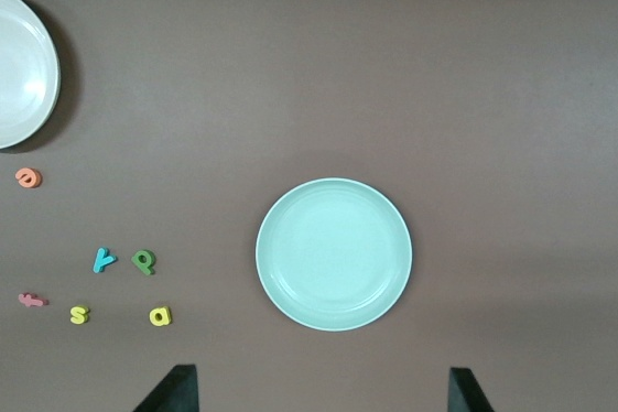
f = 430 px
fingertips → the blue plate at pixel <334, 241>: 399 millimetres
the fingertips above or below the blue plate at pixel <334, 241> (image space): below
